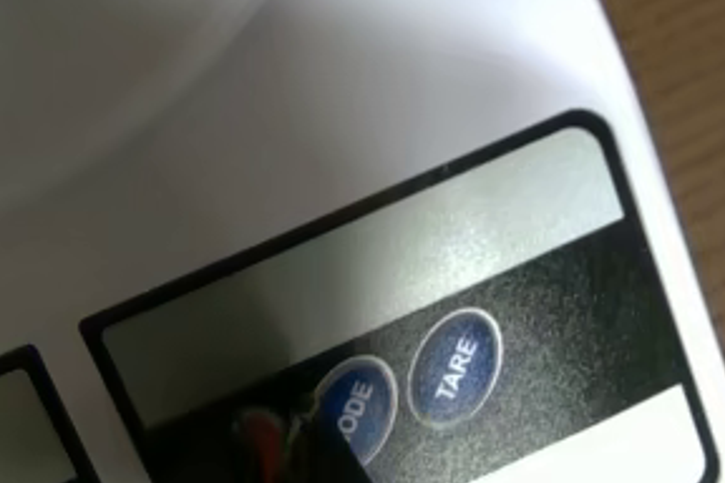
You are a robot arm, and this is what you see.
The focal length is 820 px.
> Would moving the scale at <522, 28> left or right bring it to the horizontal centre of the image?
left
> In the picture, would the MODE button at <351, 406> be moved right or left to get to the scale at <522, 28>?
right
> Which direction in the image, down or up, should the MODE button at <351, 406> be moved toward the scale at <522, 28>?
up
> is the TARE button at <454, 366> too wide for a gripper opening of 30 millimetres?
no
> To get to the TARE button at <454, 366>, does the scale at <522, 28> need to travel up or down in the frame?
down
